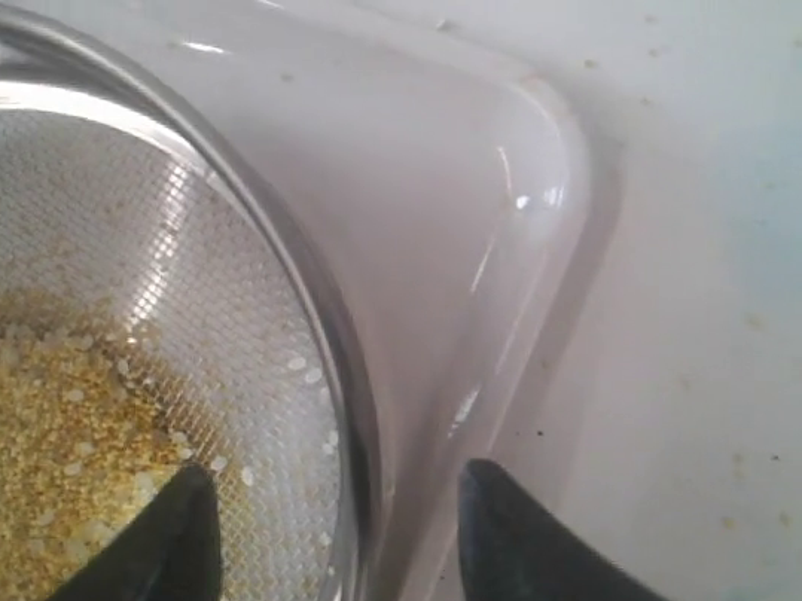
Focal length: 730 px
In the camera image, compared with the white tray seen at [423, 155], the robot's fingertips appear lower.
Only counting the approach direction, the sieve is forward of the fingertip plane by 9.6 cm.
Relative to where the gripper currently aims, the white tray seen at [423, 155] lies 2.3 cm to the right and 5.0 cm up.
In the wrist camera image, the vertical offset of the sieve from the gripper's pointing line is 4.1 cm up.
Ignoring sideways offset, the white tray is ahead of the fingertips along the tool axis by 8.1 cm.
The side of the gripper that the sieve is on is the left.
